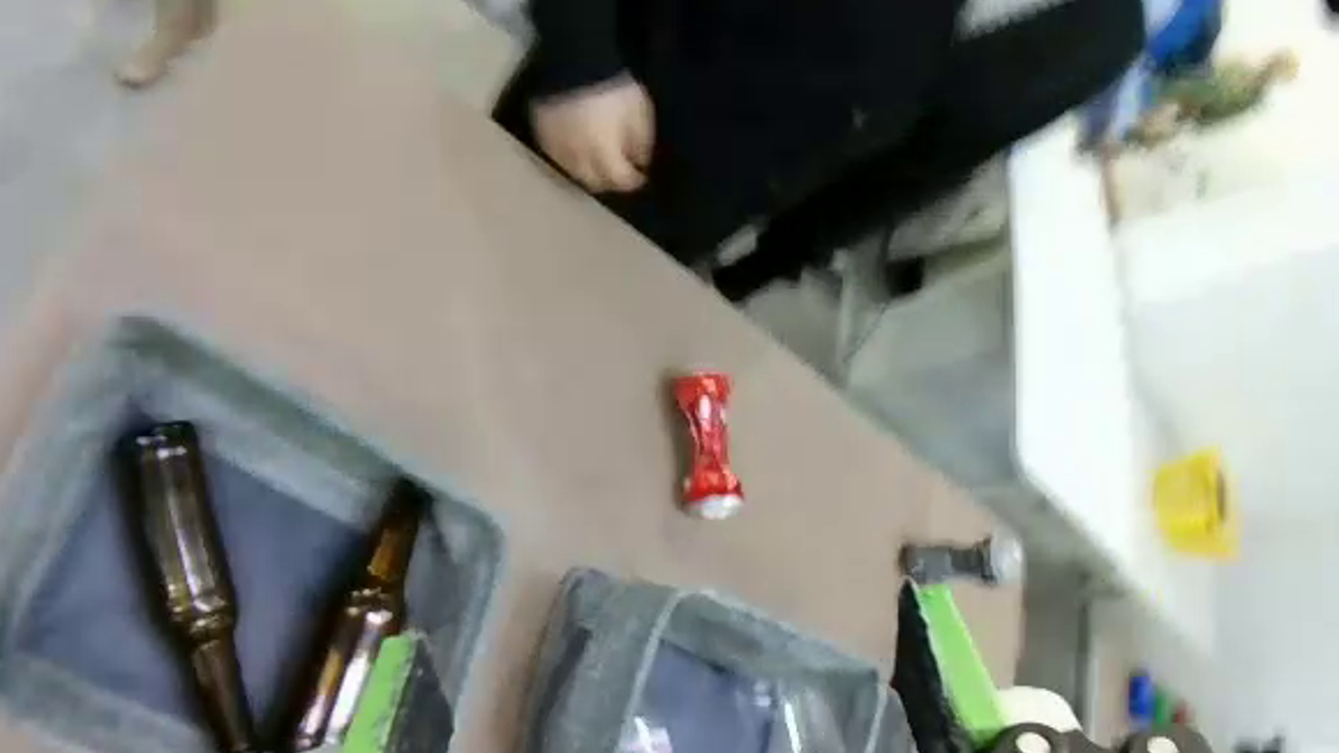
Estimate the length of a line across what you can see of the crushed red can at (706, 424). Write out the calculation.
Physical span ≈ 12.3 cm
Endpoints: (703, 372), (713, 517)
Span in the image = √((713 - 703)² + (517 - 372)²) = 145 px
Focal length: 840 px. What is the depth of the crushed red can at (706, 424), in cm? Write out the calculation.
Depth = focal length · physical span / span in the image = 840 · 12.3 / 145 = 71.3 cm
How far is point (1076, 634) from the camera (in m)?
3.21
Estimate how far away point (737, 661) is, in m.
0.66
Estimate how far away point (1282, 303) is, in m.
1.63
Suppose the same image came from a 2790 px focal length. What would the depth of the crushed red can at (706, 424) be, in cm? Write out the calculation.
Depth = focal length · physical span / span in the image = 2790 · 12.3 / 145 = 236.7 cm
